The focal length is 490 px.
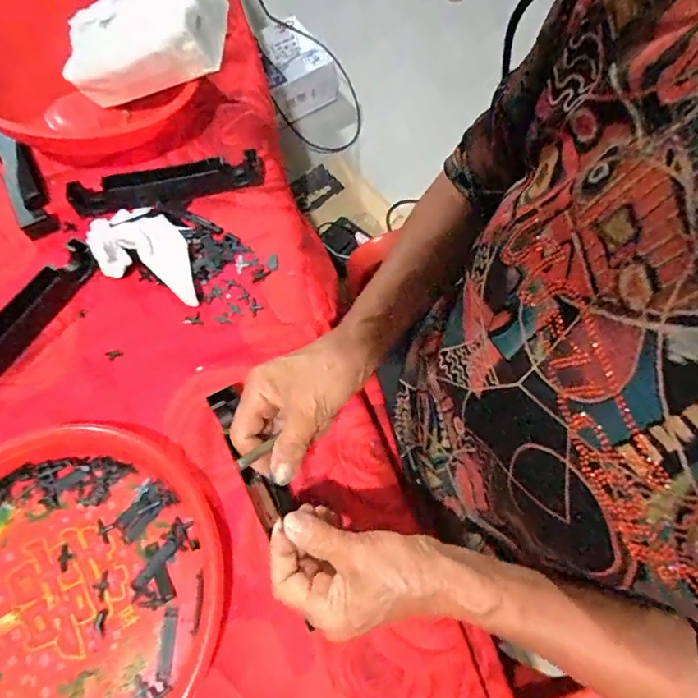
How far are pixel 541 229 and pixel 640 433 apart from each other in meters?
0.110

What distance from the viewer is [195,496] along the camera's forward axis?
1.324 feet

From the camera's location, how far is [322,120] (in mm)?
1329

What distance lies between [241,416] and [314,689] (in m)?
0.204

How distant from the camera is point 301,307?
473 mm

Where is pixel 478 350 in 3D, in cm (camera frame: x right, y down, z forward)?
(8.2, 0.1, 31.2)

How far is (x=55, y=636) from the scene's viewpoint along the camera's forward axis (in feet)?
1.189

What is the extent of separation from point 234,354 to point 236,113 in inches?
12.74

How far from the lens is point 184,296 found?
18.73 inches

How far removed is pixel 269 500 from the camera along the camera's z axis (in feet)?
1.318

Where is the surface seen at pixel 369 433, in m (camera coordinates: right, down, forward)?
(0.017, 0.073, 0.424)

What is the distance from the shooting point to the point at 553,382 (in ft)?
0.824

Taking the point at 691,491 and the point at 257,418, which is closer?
the point at 691,491

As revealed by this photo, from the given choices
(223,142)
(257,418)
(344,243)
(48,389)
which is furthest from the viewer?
(344,243)

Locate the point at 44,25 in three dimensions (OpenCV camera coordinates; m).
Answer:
(-0.335, -0.356, 0.541)

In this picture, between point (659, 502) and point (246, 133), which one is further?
point (246, 133)

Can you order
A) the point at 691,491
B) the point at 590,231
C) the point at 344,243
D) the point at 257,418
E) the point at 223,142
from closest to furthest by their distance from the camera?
the point at 691,491
the point at 590,231
the point at 257,418
the point at 223,142
the point at 344,243

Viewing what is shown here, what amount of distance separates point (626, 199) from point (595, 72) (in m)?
0.073

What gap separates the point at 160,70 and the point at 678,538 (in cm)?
58.7

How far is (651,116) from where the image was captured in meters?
0.201

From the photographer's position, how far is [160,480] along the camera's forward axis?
0.408 metres

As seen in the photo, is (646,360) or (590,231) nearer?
(646,360)

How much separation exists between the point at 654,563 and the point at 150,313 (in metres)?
0.439
